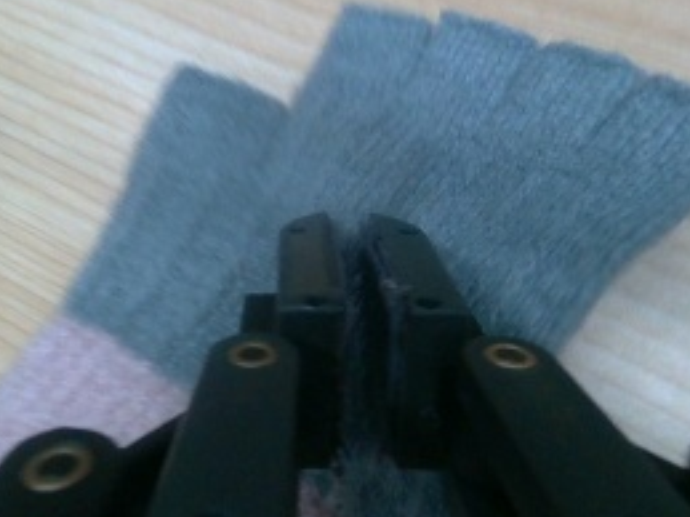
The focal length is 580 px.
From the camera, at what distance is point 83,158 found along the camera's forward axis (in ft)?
0.451

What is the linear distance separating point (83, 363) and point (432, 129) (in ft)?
0.283

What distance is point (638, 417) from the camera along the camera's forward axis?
0.116 meters

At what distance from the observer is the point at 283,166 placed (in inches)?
4.32

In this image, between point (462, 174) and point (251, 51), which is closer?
point (462, 174)

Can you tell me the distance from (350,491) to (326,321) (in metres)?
0.030

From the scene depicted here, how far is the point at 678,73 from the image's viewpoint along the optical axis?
0.145 metres

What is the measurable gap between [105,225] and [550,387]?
0.104 meters

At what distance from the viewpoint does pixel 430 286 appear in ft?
0.264

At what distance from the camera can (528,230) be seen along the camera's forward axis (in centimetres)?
9.7

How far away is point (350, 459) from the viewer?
0.087 metres

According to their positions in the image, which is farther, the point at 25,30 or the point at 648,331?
the point at 25,30

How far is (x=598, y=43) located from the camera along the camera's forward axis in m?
0.148

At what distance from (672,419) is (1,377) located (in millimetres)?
135

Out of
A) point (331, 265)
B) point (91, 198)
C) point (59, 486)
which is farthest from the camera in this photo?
point (91, 198)

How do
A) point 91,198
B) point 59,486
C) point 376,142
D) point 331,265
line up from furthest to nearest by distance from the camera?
1. point 91,198
2. point 376,142
3. point 331,265
4. point 59,486

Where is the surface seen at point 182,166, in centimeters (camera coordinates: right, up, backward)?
(-3.3, 1.9, -11.5)

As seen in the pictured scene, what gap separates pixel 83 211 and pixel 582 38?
0.130 meters

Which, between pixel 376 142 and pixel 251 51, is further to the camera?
pixel 251 51

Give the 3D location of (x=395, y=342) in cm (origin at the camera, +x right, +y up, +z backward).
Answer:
(0.6, -1.1, -7.7)

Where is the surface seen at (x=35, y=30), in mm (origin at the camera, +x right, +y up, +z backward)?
(-87, 64, -153)

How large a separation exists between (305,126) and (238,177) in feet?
0.057

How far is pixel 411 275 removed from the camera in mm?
83
